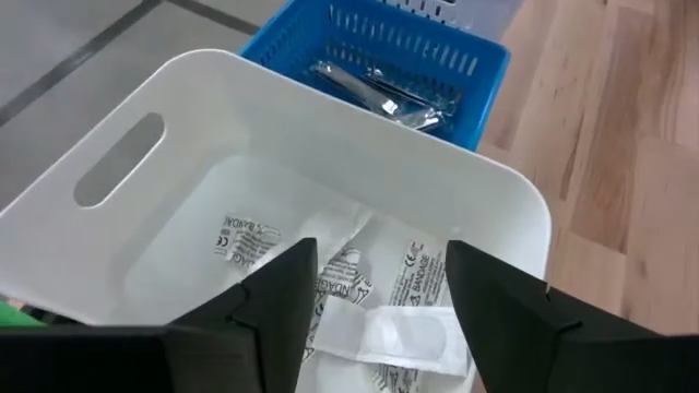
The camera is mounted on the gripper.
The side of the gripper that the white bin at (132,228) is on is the left.
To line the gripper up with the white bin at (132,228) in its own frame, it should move 5.1 inches left and 1.0 inches down.
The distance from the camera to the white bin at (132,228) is 7.5 inches.
